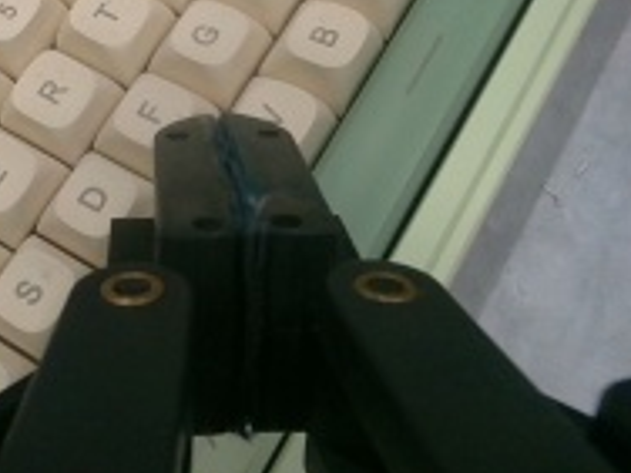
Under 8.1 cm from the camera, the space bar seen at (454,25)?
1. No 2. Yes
1

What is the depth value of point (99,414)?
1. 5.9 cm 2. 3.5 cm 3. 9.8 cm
1

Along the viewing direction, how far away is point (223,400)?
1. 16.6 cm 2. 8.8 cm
2

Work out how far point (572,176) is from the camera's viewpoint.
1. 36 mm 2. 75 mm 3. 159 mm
3

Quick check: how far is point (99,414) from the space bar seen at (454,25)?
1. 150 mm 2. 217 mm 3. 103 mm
3

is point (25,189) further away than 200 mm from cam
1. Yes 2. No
2

